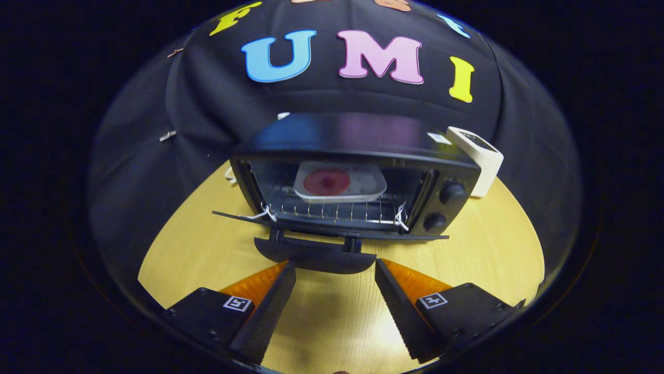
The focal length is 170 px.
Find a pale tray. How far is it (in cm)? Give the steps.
Location: (371, 182)
Edge pixels: (293, 182), (386, 182)
Size in pixels = 386 - 293 = 93 px
Real size ≈ 15.7 cm
Depth = focal length · real size / size in pixels = 170 · 15.7 / 93 = 28.7 cm
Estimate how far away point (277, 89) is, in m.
0.573
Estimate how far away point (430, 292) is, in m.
0.077
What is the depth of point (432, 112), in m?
0.628
